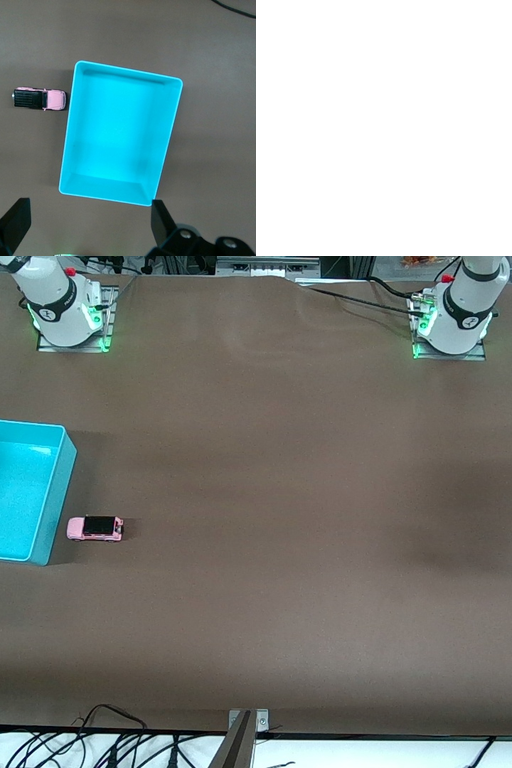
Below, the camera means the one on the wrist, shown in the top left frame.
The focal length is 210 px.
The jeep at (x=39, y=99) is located 0.396 m from the end effector's fingertips.
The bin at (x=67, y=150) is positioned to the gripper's left.
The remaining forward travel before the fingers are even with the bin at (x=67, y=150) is 0.343 m.
